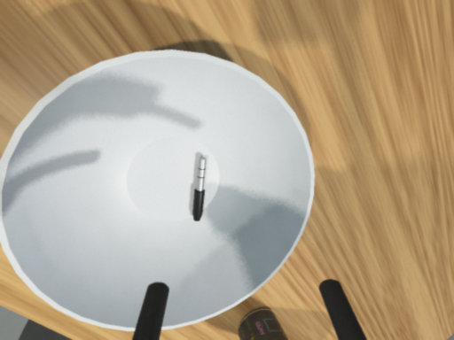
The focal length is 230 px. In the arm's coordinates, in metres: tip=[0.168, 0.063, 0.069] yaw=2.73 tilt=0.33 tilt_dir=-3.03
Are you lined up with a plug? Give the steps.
Plug: at (199, 190)
Where the gripper would land: (201, 196)
Error right in the picture: about -0.001 m
Error up in the picture: about 0.004 m
Picture right, in the arm's axes = (cos(yaw), sin(yaw)) = (cos(2.73), sin(2.73)) = (-0.916, 0.400)
Picture up, in the arm's axes = (-sin(yaw), cos(yaw)) = (-0.400, -0.916)
Move = error right * picture right + error up * picture up = -0.001 * (-0.916, 0.400) + 0.004 * (-0.400, -0.916) = (-0.001, -0.004) m
New position = tip + move = (0.168, 0.063) + (-0.001, -0.004) = (0.167, 0.059) m
Length of the move = sqrt((-0.001)^2 + (-0.004)^2) = 0.004 m
Lined up (within 0.02 m)? 0.004 < 0.02, so yes
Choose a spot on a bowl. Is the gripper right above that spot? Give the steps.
Bowl: at (137, 184)
Where the gripper would land: (201, 196)
Error right in the picture: about -0.051 m
Error up in the picture: about 0.014 m
Picture right, in the arm's axes = (cos(yaw), sin(yaw)) = (cos(2.73), sin(2.73)) = (-0.916, 0.400)
Picture up, in the arm's axes = (-sin(yaw), cos(yaw)) = (-0.400, -0.916)
Move = error right * picture right + error up * picture up = -0.051 * (-0.916, 0.400) + 0.014 * (-0.400, -0.916) = (0.041, -0.033) m
New position = tip + move = (0.168, 0.063) + (0.041, -0.033) = (0.209, 0.030) m
Length of the move = sqrt(0.041^2 + (-0.033)^2) = 0.053 m
Lined up (within 0.02 m)? 0.053 >= 0.02, so no
